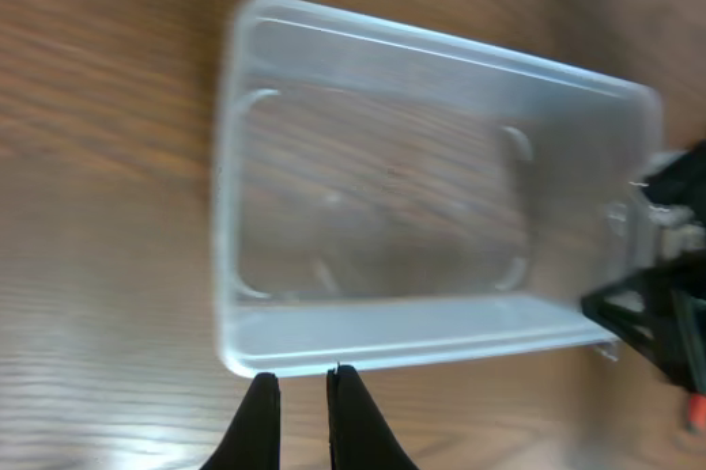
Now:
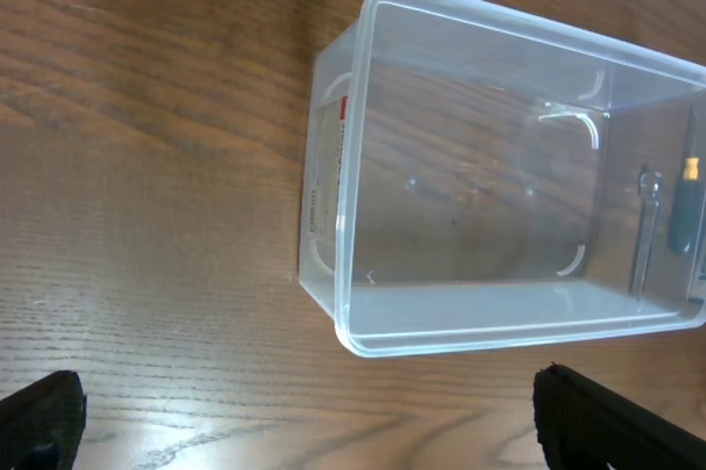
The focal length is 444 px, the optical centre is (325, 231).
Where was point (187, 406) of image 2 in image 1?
[156, 432]
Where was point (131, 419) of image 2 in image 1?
[98, 445]
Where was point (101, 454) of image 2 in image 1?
out of view
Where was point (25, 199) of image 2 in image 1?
[0, 226]
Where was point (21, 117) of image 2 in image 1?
out of view
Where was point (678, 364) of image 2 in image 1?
[648, 388]
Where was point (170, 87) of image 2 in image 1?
[145, 121]
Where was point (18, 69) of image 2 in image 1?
out of view
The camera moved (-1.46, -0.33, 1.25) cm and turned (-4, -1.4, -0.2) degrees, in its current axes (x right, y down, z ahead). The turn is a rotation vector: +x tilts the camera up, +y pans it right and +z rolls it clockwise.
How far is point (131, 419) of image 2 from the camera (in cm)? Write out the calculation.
Match in image 1: (98, 445)
Lens distortion: small
Without the rotation = (98, 445) rotated by (4, 1.4, 0.2) degrees = (117, 405)
Disparity in x = 117 - 131 = -14 px
Pixels from centre = 117 - 325 = -208 px
Depth = (focal length · move right - pixels from centre · move ahead) / disparity = (444 · (-1.46) - (-208) · 1.25) / (-14) = (-648.24 - (-260)) / (-14) = -388.24 / (-14) = 27.7 cm
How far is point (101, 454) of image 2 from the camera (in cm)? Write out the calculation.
Match in image 1: out of view, so can't triangulate
Estimated depth ≈ 27.4 cm
